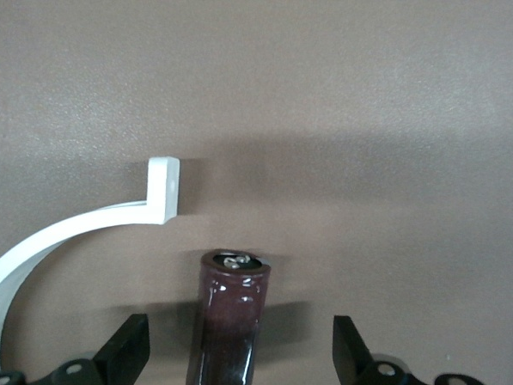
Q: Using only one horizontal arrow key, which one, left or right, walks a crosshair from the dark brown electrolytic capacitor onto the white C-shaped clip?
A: Left.
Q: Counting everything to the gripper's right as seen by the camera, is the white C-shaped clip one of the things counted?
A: No.
